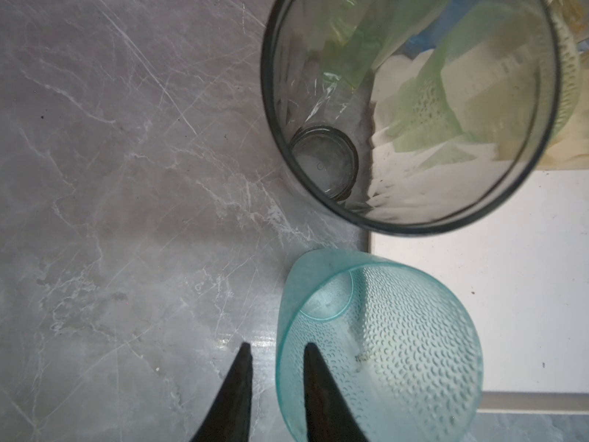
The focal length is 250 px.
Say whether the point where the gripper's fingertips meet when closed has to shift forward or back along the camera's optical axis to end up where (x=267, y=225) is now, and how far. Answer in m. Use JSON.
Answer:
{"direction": "forward", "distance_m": 0.110}

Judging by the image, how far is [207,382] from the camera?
203 millimetres

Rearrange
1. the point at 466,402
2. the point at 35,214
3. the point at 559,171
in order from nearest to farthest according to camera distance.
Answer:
the point at 466,402 → the point at 35,214 → the point at 559,171

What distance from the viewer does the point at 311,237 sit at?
208 millimetres

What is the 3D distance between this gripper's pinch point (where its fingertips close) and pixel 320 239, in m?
0.123

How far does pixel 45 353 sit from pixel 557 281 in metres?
0.429

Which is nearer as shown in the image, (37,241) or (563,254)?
(37,241)

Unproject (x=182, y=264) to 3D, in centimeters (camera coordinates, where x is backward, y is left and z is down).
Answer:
(-19.9, 9.3, 3.3)

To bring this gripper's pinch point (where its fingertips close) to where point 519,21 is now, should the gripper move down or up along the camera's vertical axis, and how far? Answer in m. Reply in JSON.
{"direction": "up", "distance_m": 0.103}

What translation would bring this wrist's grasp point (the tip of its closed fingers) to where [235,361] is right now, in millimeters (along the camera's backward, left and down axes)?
(11, 13, -5)

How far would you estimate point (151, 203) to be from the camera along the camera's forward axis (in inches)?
7.71

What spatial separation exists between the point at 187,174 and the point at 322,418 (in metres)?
0.185

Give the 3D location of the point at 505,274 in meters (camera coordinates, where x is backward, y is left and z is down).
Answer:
(-0.221, -0.176, 0.042)

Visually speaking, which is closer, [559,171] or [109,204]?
[109,204]

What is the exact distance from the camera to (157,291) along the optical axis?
0.198 metres

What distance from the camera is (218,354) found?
0.203m

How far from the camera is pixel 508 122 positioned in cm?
8.3

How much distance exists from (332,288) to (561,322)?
0.196 metres

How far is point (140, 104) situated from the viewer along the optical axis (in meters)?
0.194

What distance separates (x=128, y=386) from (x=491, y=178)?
268 mm

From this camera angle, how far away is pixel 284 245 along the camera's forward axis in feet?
0.678

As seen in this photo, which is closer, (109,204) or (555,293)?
(109,204)

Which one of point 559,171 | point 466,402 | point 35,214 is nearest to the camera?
point 466,402

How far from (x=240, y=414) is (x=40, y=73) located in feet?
0.909

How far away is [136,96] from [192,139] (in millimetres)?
56

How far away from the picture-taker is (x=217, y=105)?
0.199 metres

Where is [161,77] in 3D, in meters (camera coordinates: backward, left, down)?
(-0.195, 0.109, -0.110)
